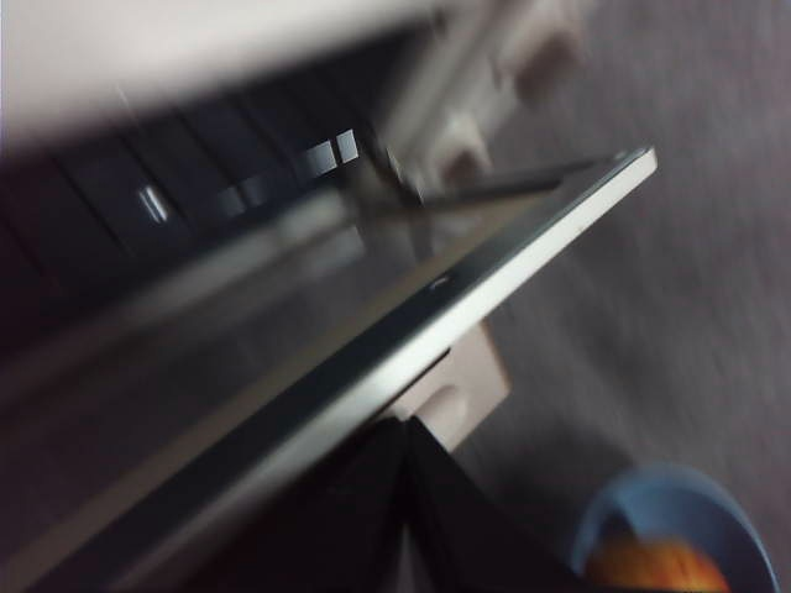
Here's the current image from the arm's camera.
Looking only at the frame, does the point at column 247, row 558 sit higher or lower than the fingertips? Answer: lower
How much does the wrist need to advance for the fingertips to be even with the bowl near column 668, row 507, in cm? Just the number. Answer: 13.2
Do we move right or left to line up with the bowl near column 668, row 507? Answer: right
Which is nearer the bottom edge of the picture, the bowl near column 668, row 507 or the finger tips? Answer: the bowl near column 668, row 507
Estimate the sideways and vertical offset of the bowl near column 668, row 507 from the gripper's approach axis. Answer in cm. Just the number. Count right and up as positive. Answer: [13.6, -13.5]
